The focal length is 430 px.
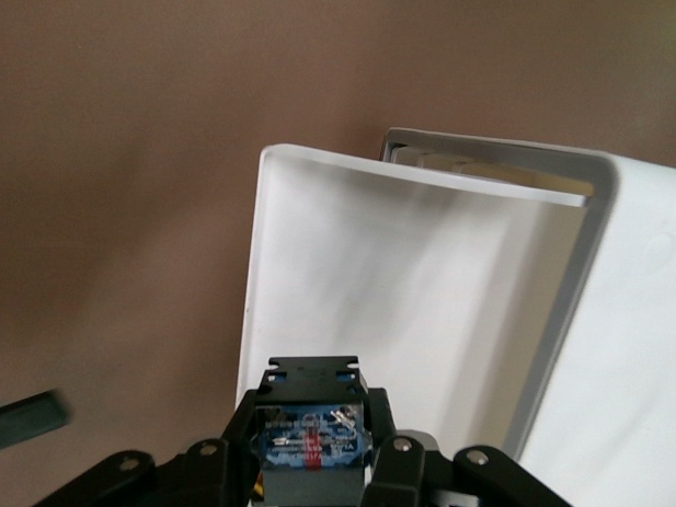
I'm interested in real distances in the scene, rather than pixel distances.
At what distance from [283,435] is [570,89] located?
1.539 feet

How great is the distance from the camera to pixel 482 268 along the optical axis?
234mm

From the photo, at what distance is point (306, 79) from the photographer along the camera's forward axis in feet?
1.26

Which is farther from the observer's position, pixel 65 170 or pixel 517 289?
pixel 65 170

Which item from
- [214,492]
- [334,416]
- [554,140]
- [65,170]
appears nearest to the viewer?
[214,492]

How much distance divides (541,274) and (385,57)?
28.0 cm

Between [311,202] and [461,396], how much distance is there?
150mm

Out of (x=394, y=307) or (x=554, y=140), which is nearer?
(x=394, y=307)

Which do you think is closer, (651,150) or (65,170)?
(65,170)

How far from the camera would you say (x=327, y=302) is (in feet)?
0.81

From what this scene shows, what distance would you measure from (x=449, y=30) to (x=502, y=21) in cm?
5.5

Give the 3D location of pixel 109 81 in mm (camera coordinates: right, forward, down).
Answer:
(-191, 354, -144)

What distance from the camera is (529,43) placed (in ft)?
1.37

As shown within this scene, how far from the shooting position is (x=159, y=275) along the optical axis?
416mm

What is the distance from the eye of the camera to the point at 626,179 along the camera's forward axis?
0.516ft

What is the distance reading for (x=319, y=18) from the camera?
1.215ft

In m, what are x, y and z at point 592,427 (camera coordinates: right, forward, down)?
(0.120, 0.196, 0.082)

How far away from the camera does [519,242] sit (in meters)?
0.21

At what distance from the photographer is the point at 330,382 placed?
0.14 metres

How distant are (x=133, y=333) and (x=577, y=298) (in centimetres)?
40.6

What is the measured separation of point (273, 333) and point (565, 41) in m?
0.42

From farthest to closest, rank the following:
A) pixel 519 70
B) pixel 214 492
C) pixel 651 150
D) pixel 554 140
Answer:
pixel 651 150
pixel 554 140
pixel 519 70
pixel 214 492

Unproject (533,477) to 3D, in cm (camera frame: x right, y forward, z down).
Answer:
(4.6, 9.9, 5.3)
